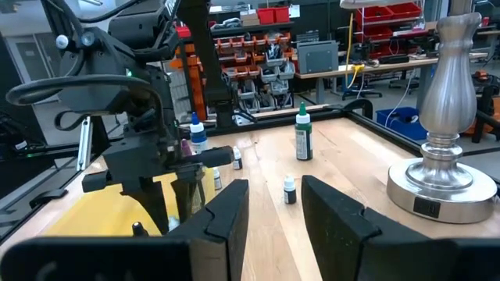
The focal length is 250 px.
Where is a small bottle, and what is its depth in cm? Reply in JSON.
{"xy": [302, 117], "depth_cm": 50.7}
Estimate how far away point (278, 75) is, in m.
2.269
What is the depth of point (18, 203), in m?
2.030
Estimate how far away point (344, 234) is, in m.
0.068
